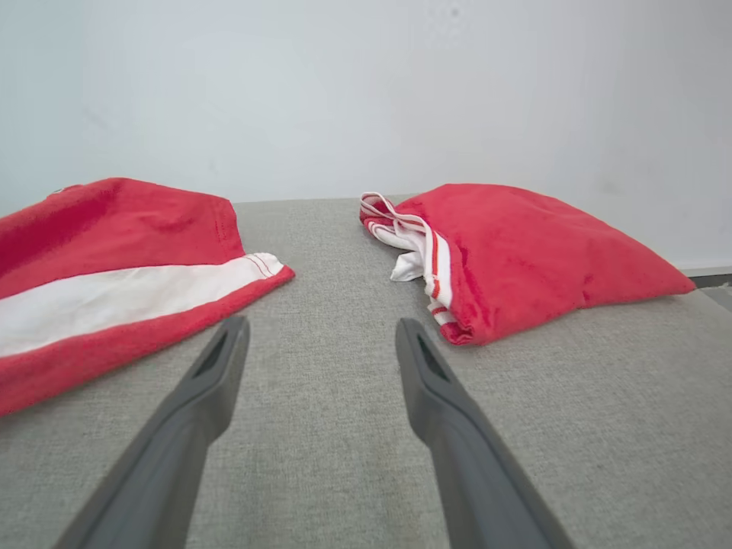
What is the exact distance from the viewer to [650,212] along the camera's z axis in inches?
31.65

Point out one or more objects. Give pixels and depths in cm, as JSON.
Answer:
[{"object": "garment", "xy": [30, 305], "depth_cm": 18.5}]

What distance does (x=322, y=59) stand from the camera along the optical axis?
53.5cm

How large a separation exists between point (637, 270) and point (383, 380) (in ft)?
0.670

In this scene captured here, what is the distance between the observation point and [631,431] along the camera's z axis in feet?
0.644

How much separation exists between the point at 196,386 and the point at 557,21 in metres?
0.711

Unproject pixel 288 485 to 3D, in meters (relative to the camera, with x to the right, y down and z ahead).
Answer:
(-0.033, 0.090, 0.158)

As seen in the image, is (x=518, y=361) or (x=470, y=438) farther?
(x=518, y=361)

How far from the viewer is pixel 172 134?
1.785 ft

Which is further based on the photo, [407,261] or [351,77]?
[351,77]

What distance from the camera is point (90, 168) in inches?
21.34

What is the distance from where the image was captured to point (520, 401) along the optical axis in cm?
20.3

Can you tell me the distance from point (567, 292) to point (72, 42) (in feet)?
2.133

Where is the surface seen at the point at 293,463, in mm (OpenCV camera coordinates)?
(-32, 84, 165)

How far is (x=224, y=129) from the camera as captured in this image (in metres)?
0.557

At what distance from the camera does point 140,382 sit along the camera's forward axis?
7.29 inches

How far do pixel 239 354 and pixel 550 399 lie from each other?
0.176 metres

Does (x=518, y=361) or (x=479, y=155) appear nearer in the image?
(x=518, y=361)
